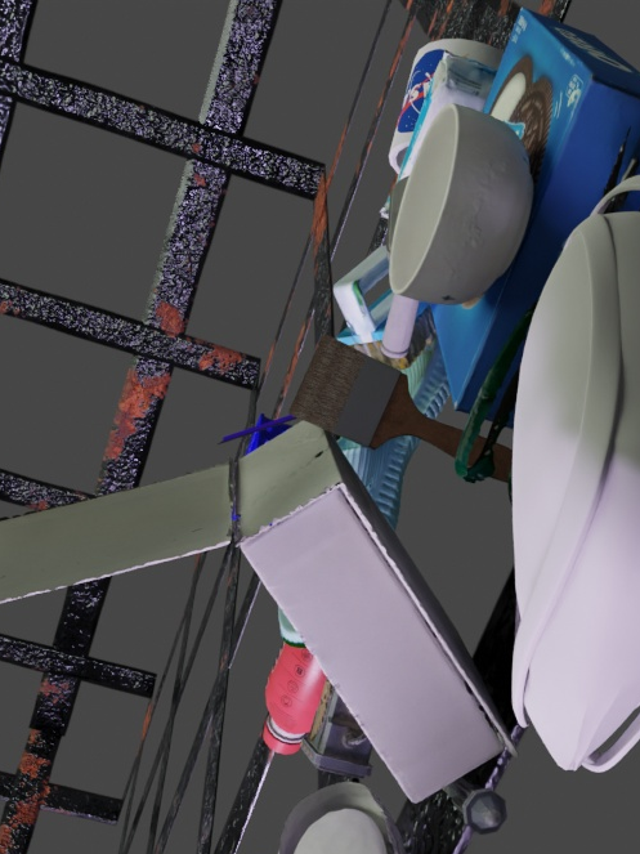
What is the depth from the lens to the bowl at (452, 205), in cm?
62.9
